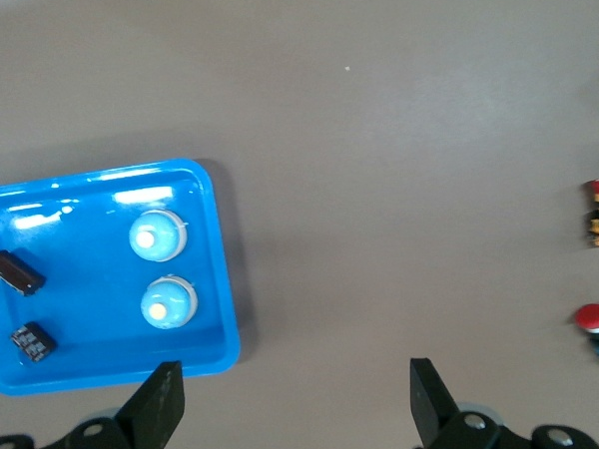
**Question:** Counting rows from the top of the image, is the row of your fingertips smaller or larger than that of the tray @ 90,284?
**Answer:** Larger.

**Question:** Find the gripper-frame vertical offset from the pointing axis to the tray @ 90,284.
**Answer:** 5.5 centimeters down.

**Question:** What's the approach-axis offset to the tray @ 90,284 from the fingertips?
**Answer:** 33.3 centimeters.

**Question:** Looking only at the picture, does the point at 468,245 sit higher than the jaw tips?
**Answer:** Yes.

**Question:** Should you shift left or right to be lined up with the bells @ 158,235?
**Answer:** Left.

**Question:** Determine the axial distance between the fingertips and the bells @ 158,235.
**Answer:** 28.8 centimeters.

